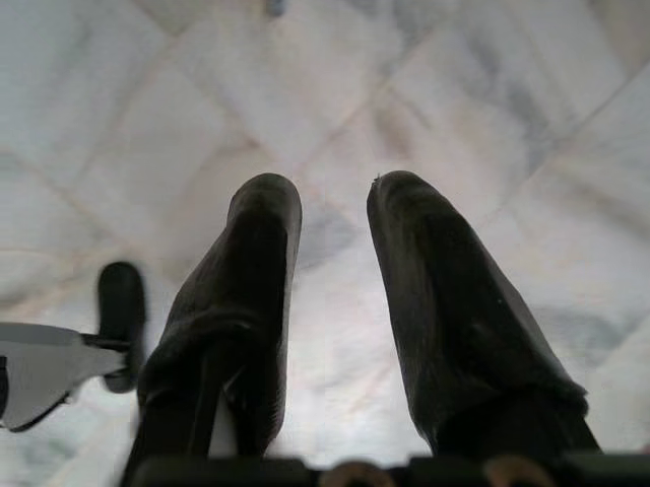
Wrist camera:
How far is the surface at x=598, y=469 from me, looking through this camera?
6.4 centimetres
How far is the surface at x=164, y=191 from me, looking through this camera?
59.1 centimetres
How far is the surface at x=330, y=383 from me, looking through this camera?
62.0 centimetres
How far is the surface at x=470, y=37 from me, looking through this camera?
67.3 centimetres
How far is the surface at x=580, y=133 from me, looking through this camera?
70.1 centimetres
